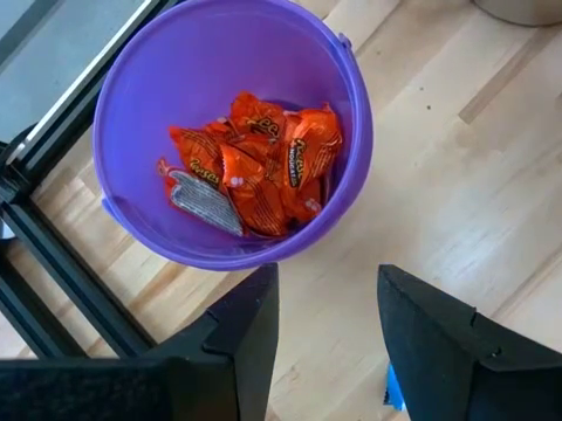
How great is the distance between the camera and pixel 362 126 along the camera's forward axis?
7.15 inches

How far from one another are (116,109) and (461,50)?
25.0 cm

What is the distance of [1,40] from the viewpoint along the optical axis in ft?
4.885

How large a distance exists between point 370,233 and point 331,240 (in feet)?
0.099

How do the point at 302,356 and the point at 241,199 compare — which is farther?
the point at 302,356

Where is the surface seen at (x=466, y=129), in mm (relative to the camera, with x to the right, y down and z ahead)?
(140, -61, 281)

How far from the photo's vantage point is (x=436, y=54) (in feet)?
0.949

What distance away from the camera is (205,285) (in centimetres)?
31.3

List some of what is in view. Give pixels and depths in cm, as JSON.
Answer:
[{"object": "purple cup", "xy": [157, 99], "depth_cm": 24.3}]

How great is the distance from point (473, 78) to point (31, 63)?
1657 millimetres

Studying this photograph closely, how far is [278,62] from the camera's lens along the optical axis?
25.2 cm

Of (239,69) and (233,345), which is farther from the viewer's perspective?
(239,69)

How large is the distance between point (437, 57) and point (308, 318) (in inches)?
8.89

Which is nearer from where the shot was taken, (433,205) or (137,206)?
(137,206)

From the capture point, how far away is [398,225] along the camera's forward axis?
28.6 cm

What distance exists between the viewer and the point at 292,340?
0.969 feet

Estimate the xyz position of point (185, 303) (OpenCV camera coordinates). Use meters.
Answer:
(-0.079, 0.077, 0.315)

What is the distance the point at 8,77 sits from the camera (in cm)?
146.6
